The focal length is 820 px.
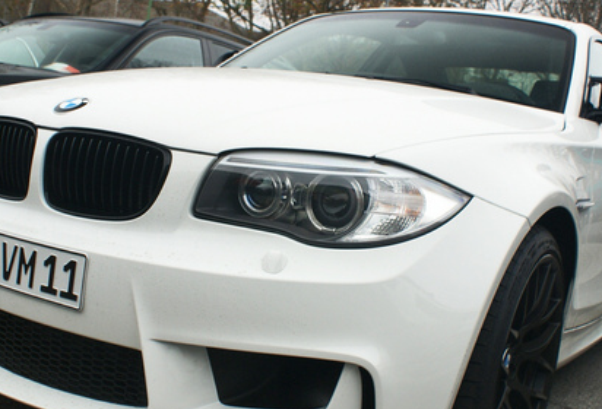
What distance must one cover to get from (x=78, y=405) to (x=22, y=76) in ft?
8.40

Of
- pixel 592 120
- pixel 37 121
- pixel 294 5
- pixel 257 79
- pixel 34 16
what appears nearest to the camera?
pixel 37 121

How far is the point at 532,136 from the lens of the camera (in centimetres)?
225

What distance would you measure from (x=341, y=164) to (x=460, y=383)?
0.56m

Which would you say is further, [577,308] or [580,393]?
[580,393]

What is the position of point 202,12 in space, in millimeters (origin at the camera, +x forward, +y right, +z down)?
(33604, -4033, -7843)

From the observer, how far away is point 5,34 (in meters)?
5.07

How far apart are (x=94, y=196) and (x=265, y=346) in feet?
1.81

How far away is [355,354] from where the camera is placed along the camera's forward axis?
1646mm

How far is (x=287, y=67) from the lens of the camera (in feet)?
10.4

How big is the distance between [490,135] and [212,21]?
43.1m

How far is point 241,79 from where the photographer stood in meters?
2.43

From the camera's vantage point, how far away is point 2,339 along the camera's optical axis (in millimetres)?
2004

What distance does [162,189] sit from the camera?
1790 mm

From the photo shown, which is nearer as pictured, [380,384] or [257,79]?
[380,384]

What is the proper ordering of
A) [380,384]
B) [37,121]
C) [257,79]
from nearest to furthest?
[380,384] → [37,121] → [257,79]

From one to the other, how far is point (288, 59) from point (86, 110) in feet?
4.61

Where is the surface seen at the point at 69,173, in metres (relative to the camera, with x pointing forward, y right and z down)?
(1.92, -0.55, -0.07)

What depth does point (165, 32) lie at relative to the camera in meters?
5.00

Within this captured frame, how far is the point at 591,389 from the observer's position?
10.5ft

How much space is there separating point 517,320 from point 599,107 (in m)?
1.22

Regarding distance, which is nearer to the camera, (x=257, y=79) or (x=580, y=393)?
(x=257, y=79)

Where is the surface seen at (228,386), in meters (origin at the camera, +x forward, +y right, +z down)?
(1.76, -0.16, 0.39)
